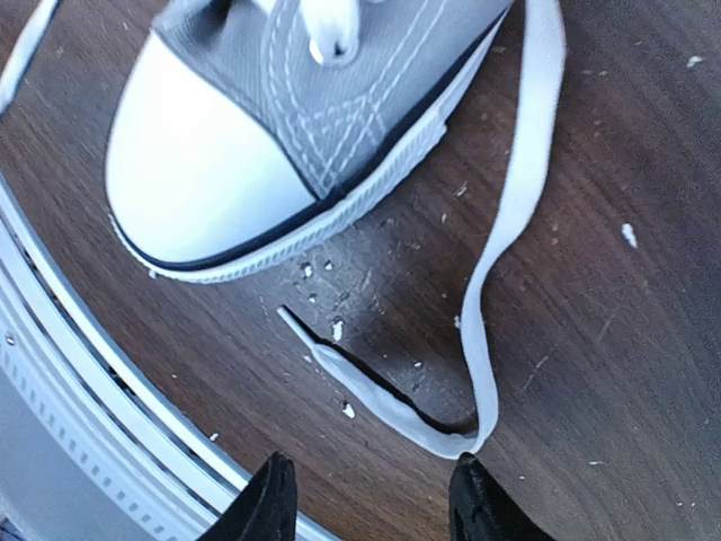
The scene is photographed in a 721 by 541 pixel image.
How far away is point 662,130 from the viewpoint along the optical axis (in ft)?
0.31

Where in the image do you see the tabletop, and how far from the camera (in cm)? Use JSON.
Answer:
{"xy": [631, 373], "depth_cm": 11.5}

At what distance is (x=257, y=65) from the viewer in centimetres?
6.8

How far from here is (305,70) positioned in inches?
2.60

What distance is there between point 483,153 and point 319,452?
12.8 centimetres

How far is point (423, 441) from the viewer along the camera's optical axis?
135 mm

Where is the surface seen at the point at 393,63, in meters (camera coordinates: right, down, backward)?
(0.005, -0.040, -0.068)

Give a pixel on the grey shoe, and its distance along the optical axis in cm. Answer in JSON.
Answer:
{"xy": [305, 125], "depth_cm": 7.2}

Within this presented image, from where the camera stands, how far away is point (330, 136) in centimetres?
7.4

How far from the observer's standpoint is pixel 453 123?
10.7 centimetres

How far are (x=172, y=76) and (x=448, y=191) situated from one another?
8.2cm

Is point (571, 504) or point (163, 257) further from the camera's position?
point (571, 504)

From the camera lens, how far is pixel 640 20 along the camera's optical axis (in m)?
0.09

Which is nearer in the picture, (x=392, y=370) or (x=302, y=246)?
(x=302, y=246)

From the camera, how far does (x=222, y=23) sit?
0.07m

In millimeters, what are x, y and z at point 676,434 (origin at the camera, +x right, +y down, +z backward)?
(135, 73, -117)

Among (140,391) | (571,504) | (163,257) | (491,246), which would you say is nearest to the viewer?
(163,257)

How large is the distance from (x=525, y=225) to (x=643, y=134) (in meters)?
0.05
